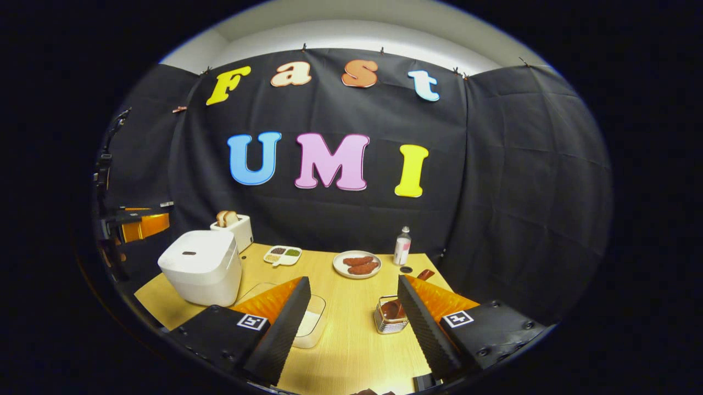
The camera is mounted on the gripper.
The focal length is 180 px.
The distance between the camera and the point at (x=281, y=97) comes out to 72.4 cm.
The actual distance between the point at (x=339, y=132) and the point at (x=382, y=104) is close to 30.3 cm.
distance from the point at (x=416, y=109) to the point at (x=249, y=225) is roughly 112.9 cm
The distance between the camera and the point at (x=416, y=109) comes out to 81.4 cm.
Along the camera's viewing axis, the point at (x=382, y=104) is 79.3 cm out.
